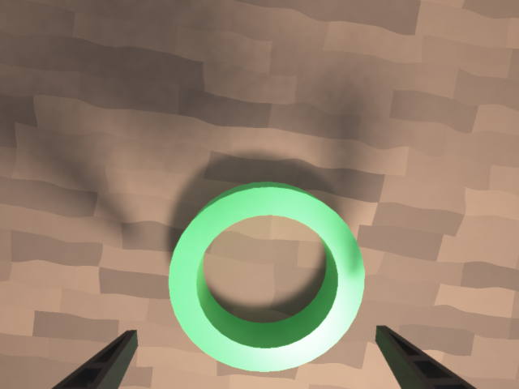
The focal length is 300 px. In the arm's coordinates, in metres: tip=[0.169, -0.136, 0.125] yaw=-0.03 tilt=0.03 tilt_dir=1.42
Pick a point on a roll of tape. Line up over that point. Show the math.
Roll of tape: at (279, 335)
Spot straight below the gripper: (255, 282)
Error right in the image ~ 0.014 m
Error up in the image ~ -0.027 m
Image right, in the arm's axes = (cos(yaw), sin(yaw)) = (cos(-0.03), sin(-0.03)) = (1.000, -0.030)
Image up, in the arm's axes = (-sin(yaw), cos(yaw)) = (0.030, 1.000)
Move = error right * image right + error up * image up = 0.014 * (1.000, -0.030) + (-0.027) * (0.030, 1.000) = (0.013, -0.027) m
New position = tip + move = (0.169, -0.136) + (0.013, -0.027) = (0.182, -0.163) m
Length of the move = sqrt(0.013**2 + (-0.027)**2) = 0.030 m
Lined up before the move (within 0.02 m)? 0.030 >= 0.02, so no
